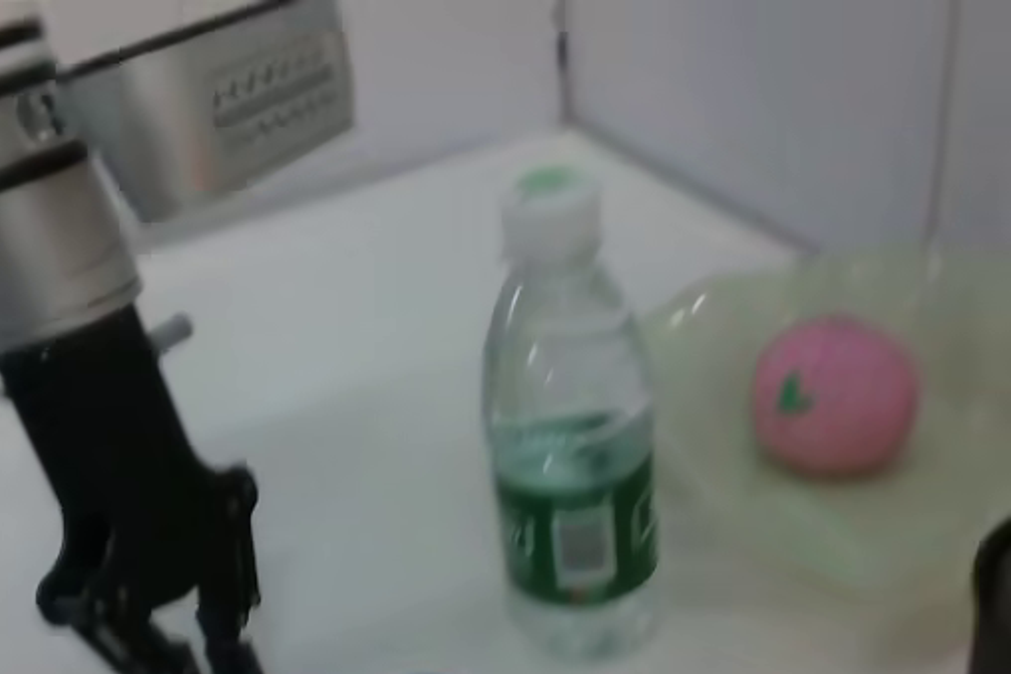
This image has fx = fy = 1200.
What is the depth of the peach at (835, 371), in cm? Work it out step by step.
Physical size ~ 6.9 cm
Edges: (835, 315), (835, 476)
Size in pixels = 476 - 315 = 161 px
Depth = focal length * physical size / size in pixels = 1200 * 6.9 / 161 = 51.4 cm
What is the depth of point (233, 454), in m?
0.640
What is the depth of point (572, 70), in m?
0.910
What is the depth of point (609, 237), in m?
0.771
